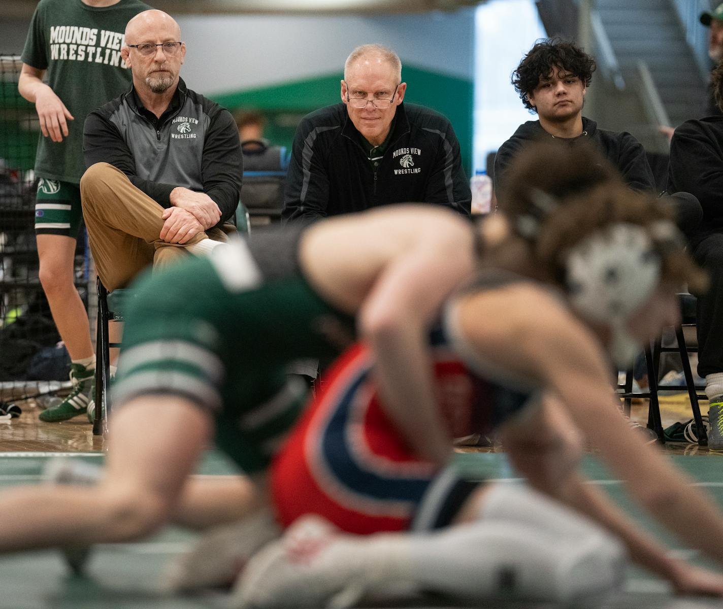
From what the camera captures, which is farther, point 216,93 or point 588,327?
point 216,93

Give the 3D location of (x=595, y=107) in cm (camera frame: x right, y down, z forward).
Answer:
(219, -185, 1936)

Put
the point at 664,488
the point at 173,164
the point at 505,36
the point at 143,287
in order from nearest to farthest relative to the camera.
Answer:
the point at 664,488 < the point at 143,287 < the point at 173,164 < the point at 505,36

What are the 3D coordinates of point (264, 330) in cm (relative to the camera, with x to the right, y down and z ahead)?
(-18, 5, 390)

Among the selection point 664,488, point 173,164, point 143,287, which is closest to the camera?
point 664,488

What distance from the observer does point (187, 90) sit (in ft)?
31.2

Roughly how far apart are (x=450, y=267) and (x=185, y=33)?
2529cm

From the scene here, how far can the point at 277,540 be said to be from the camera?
3803mm

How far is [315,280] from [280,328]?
0.12 m

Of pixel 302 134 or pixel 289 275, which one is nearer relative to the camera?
pixel 289 275

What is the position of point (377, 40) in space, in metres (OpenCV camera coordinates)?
(0.22, -3.58, 28.11)

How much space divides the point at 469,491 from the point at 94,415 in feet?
19.8

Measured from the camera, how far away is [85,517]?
3396 millimetres

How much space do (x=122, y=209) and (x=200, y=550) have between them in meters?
4.76

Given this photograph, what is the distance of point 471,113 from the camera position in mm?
26766

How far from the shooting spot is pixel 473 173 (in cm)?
2595

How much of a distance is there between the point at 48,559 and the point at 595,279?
144 centimetres

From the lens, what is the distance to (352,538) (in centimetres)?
355

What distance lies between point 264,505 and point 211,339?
36cm

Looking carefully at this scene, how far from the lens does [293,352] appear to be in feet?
13.2

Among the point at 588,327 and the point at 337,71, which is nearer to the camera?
the point at 588,327

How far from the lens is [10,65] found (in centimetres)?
1082

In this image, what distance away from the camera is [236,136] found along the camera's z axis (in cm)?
938
